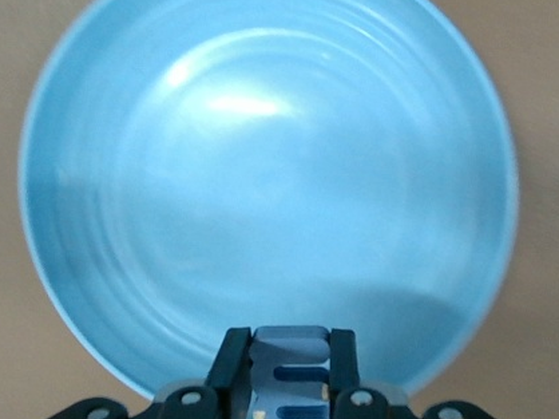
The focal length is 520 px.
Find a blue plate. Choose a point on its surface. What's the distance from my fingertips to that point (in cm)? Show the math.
Where the fingertips would meet: pixel (288, 378), depth: about 16.4 cm
Blue plate: pixel (268, 137), depth: about 22.4 cm
Ahead = object depth - fingertip depth = 22.4 - 16.4 = 6.0 cm
Right of the fingertips: about -1.3 cm
Down from the fingertips: about -8.2 cm
Distance = sqrt(ahead^2 + right^2 + down^2) = sqrt(6.0^2 + (-1.3)^2 + (-8.2)^2) = 10.2 cm
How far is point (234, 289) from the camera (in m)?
0.232
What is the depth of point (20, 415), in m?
0.255
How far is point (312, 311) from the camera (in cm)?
23.2
